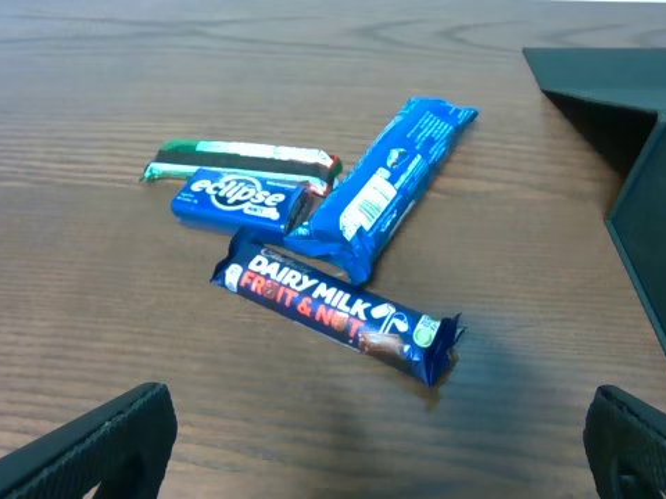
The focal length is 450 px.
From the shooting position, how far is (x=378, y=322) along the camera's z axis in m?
0.229

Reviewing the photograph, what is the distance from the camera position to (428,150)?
285 mm

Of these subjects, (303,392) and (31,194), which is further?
(31,194)

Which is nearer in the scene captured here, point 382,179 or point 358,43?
point 382,179

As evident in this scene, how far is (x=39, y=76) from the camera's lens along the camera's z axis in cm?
45.2

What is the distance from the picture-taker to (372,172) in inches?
10.35

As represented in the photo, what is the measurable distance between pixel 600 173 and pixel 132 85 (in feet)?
1.341

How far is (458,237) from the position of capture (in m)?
0.285

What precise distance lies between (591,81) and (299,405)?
38.3cm

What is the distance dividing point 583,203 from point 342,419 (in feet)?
0.716

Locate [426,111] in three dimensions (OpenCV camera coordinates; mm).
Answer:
(65, -96, 308)

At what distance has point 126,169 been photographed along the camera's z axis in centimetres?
35.1

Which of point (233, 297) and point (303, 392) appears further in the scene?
point (233, 297)

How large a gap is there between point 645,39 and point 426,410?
46.8cm

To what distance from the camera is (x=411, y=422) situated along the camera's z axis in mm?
213

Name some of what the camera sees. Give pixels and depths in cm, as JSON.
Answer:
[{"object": "Eclipse pack", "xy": [237, 197], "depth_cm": 28.8}, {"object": "Dairy Milk bar", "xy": [339, 312], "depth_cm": 23.6}, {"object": "blue packet", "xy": [387, 182], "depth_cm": 26.1}, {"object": "green bar", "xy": [242, 155], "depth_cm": 32.0}]

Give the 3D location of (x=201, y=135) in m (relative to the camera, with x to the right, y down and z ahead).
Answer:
(-0.104, -0.092, 0.374)

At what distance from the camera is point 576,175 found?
12.39 inches
